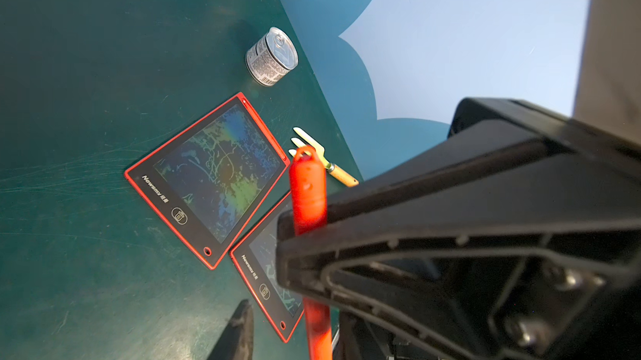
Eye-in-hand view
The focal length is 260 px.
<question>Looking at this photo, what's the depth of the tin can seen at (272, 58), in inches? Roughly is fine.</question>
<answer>about 17 in</answer>
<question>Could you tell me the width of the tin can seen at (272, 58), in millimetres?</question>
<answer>about 90 mm</answer>
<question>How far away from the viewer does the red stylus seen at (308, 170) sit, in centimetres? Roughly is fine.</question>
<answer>about 6 cm</answer>
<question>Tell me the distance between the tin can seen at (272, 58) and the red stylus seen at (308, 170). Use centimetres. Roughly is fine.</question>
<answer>about 40 cm</answer>
